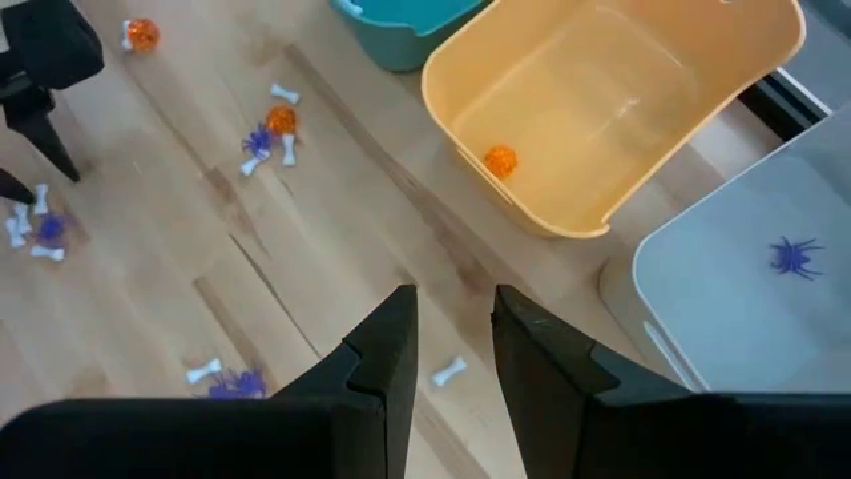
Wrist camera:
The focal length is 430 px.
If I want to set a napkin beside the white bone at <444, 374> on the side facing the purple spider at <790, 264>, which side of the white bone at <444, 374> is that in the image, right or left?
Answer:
Right
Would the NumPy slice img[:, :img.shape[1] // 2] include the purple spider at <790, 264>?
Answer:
No
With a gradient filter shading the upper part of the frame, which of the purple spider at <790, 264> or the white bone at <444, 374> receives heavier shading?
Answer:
The purple spider
